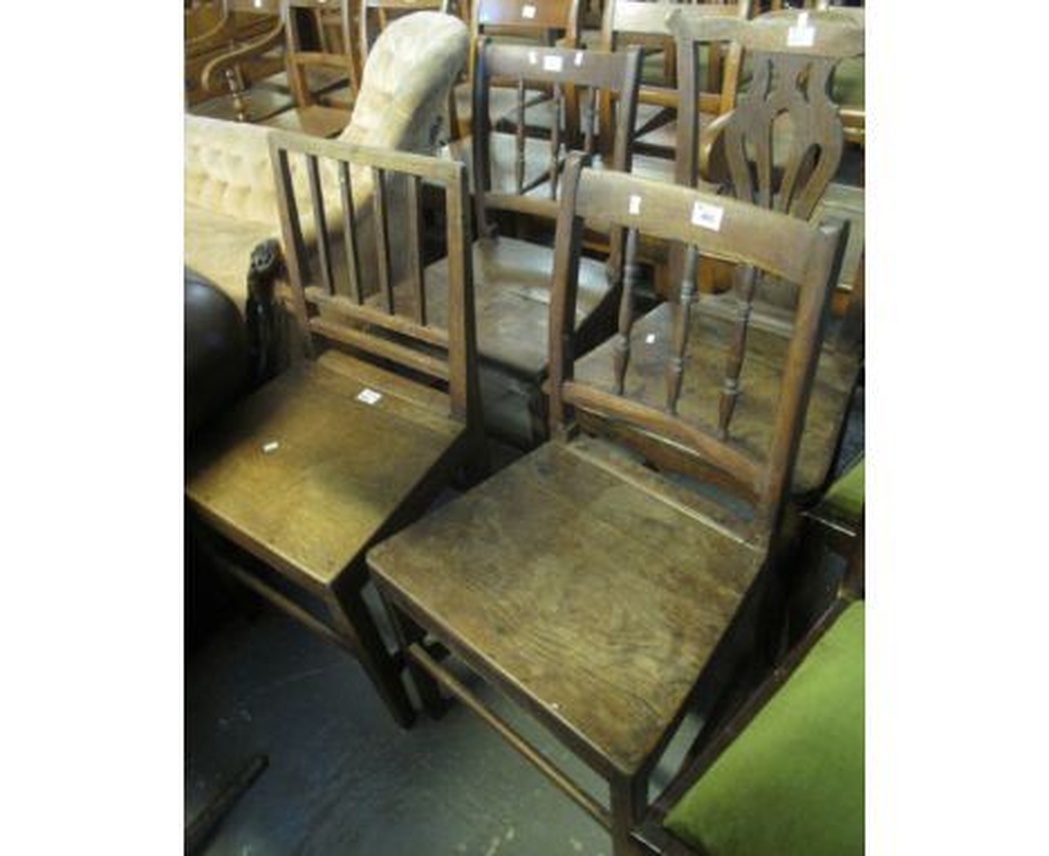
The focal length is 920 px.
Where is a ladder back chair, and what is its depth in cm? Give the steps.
Position in the image: (344, 402)
Edges: (312, 626), (384, 151)
Span in pixels = √((384 − 312)² + (626 − 151)²) = 480 px
Physical span ≈ 70.1 cm
Distance from the camera = focal length × physical span / span in pixels = 920 × 70.1 / 480 = 134.4 cm
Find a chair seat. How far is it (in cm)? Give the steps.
Position in the image: (579, 590)
Edges: (404, 532), (718, 639)
Span in pixels = √((718 − 404)² + (639 − 532)²) = 332 px
Physical span ≈ 39.8 cm
Distance from the camera = focal length × physical span / span in pixels = 920 × 39.8 / 332 = 110.3 cm
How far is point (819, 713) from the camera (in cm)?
93.2
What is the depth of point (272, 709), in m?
1.465
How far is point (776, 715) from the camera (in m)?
0.943
